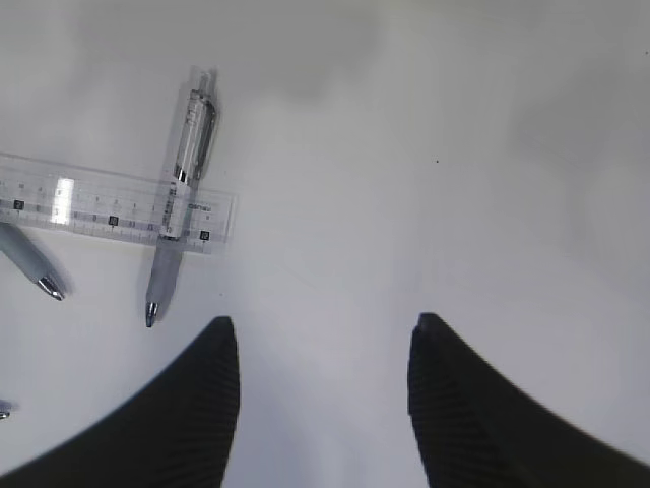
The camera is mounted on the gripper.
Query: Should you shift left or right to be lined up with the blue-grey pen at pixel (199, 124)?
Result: Left
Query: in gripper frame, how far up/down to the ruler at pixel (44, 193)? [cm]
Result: Down by 2.6 centimetres
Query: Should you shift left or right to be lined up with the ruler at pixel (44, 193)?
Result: Left
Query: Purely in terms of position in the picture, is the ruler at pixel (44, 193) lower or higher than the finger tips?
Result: Higher
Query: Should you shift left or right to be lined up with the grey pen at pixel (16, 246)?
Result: Left
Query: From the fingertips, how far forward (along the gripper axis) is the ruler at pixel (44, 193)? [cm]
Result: 16.4 centimetres
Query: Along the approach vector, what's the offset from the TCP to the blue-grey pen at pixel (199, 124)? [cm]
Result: 18.1 centimetres
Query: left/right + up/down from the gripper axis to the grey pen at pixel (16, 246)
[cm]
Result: Left by 16.7 centimetres, then down by 5.3 centimetres
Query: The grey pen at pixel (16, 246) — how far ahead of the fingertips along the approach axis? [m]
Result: 0.154 metres
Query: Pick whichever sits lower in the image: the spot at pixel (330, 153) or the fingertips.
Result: The fingertips
